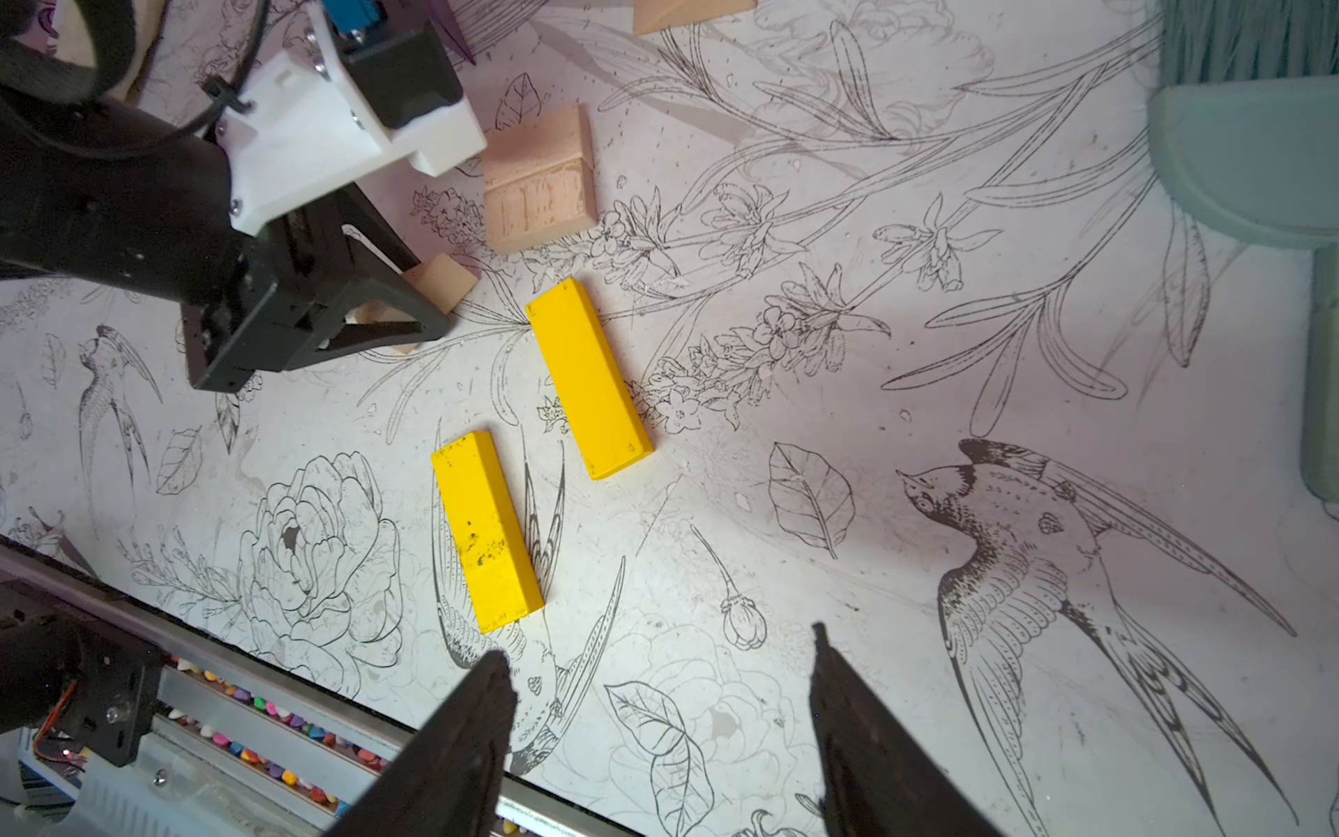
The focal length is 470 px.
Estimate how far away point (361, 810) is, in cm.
6.1
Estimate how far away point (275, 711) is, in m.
0.290
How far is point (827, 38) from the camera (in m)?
0.221
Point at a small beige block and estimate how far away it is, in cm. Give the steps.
Position in the image: (537, 158)
Endpoints: (519, 124), (555, 238)
Size in pixels = sqrt((555 - 519)^2 + (238 - 124)^2) = 120 px
True size ≈ 6.3 cm
Depth = focal length * true size / size in pixels = 470 * 6.3 / 120 = 24.7 cm
